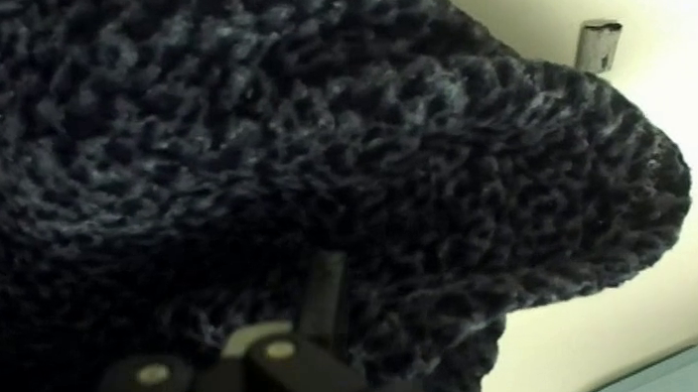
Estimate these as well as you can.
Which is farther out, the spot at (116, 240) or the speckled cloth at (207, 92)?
The spot at (116, 240)

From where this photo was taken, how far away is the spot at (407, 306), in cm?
25 cm

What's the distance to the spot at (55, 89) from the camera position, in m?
0.23 m

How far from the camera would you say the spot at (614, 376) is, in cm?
49 cm

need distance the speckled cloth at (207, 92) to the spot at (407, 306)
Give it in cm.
10 cm

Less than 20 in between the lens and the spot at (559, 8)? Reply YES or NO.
YES

